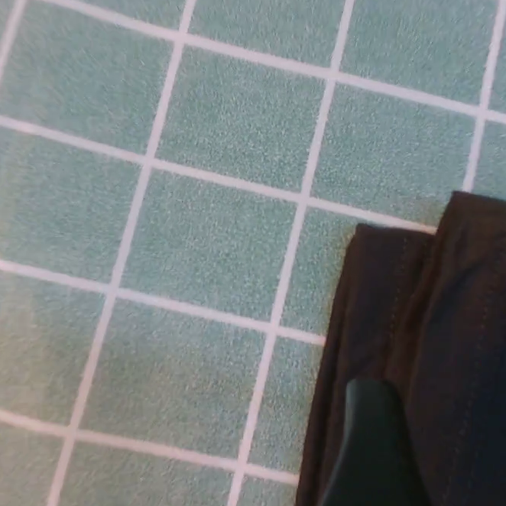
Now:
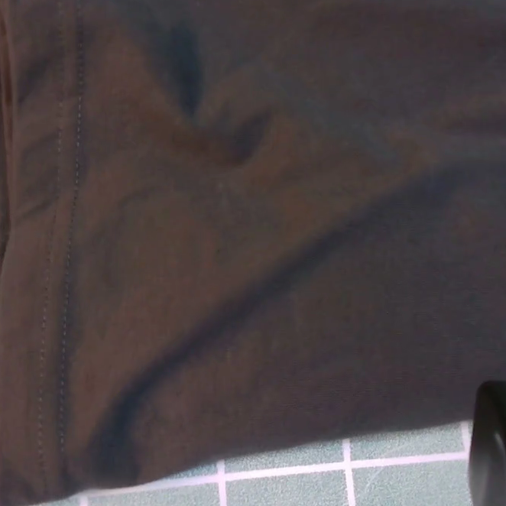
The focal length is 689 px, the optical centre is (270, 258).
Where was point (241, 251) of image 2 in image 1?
out of view
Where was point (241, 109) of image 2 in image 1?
out of view
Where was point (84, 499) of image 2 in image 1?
out of view
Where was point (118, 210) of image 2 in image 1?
out of view
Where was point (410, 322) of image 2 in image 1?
out of view
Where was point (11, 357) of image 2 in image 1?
out of view
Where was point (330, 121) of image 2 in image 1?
out of view
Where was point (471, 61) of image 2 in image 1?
out of view
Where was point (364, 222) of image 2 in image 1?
out of view
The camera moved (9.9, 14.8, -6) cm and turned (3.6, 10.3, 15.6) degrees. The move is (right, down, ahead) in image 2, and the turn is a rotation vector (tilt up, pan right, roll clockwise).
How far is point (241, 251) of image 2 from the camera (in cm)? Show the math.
Match in image 1: out of view, so can't triangulate
Depth ≈ 26.2 cm
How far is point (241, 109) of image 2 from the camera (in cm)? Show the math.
Match in image 1: out of view, so can't triangulate
Depth ≈ 27.1 cm
